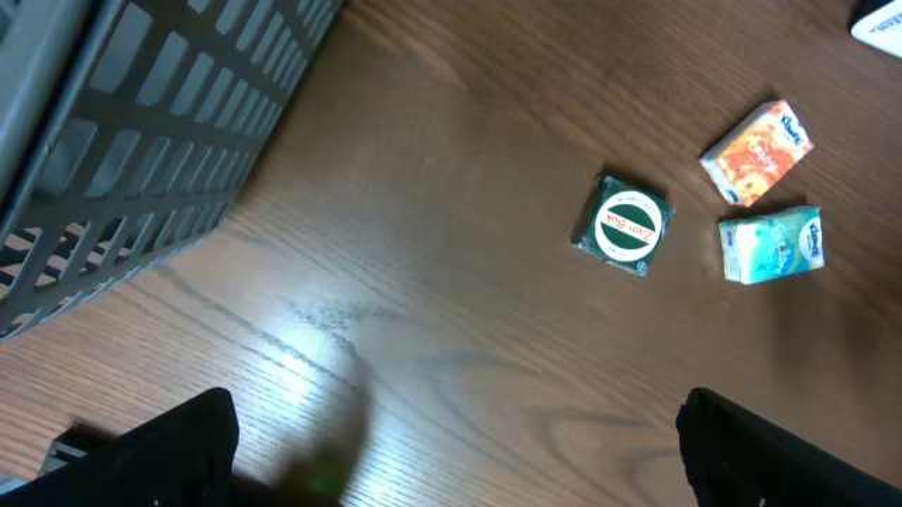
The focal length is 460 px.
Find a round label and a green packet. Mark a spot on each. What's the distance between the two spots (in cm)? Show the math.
Round label: pixel (627, 218), depth ≈ 36.2 cm
Green packet: pixel (771, 244), depth ≈ 36.7 cm
Difference across the image ≈ 12.1 cm
Depth difference = 36.7 − 36.2 = 0.5 cm
Distance = √(difference across the image² + depth difference²) = √(12.1² + 0.5²) = 12.1 cm
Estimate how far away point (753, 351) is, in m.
0.41
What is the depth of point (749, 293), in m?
0.41
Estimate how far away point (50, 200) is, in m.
0.14
